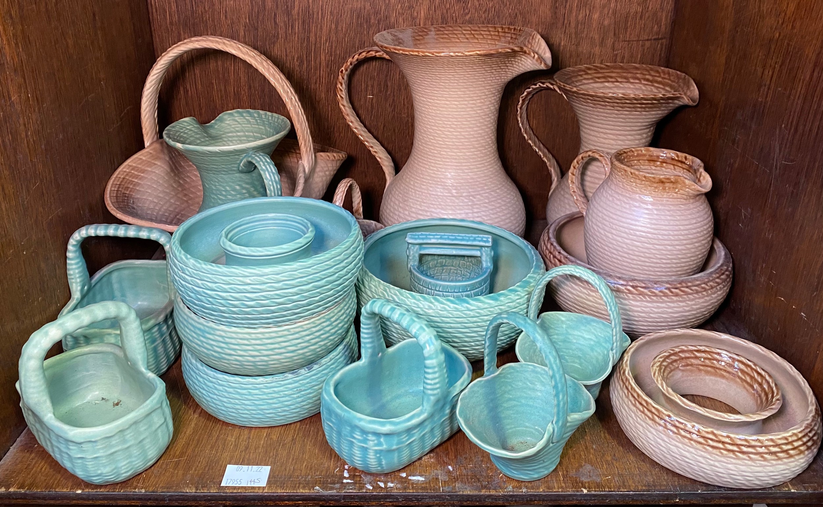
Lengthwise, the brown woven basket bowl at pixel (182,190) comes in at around 30.7 centimeters.
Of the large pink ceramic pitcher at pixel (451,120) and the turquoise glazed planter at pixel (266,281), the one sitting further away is the large pink ceramic pitcher.
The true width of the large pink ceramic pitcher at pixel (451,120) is 23.3 centimeters.
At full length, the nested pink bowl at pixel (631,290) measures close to 19.5 centimeters.
